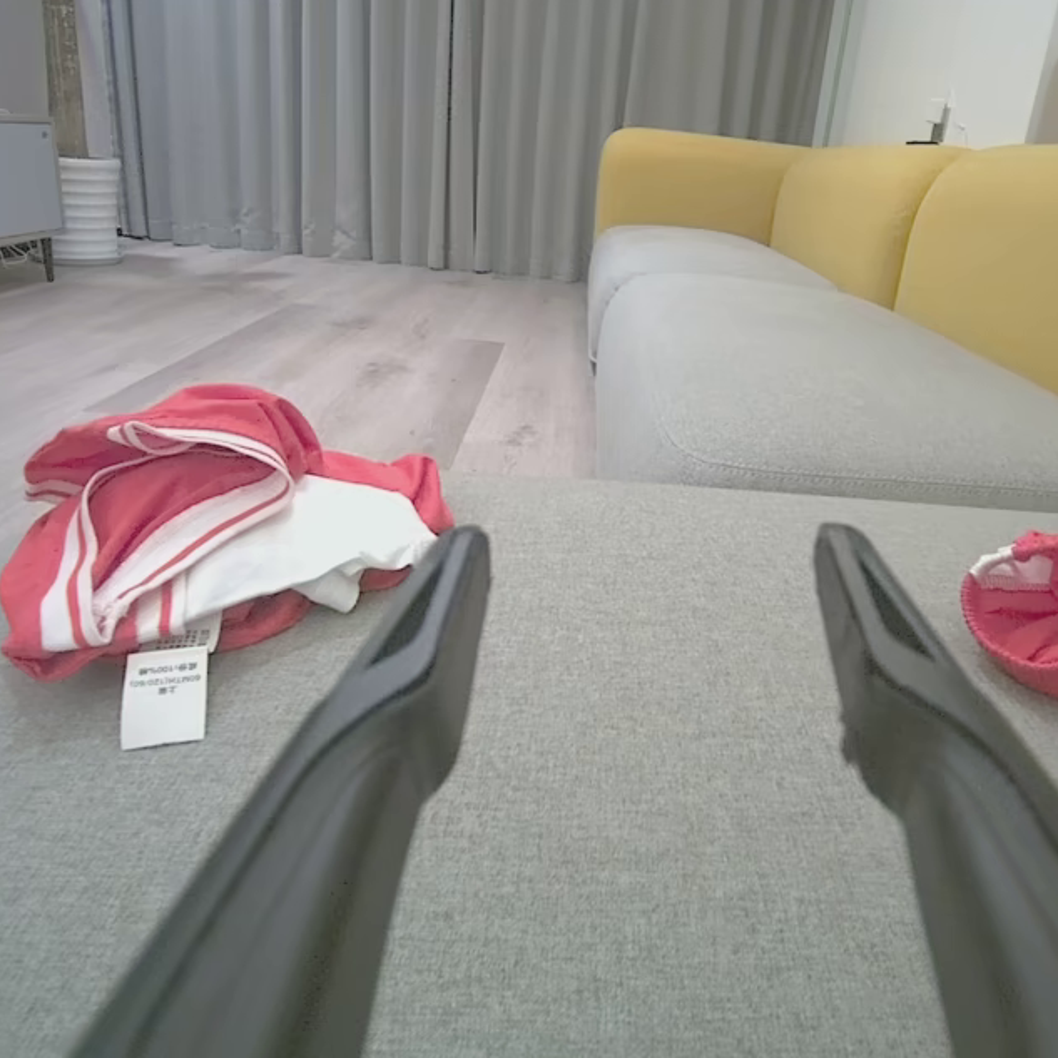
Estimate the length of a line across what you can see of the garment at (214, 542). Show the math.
Real size ≈ 10.5 cm
Edge pixels: (167, 398), (247, 643)
Apparent size = √((247 − 167)² + (643 − 398)²) = 258 px
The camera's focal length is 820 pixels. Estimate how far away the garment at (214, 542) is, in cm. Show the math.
Distance = focal length × real size ÷ apparent size = 820 × 10.5 ÷ 258 = 33.4 cm
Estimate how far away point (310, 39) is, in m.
3.395
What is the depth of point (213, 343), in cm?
214.5
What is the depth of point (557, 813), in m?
0.254
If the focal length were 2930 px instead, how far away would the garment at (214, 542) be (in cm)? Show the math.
Distance = focal length × real size ÷ apparent size = 2930 × 10.5 ÷ 258 = 119.2 cm
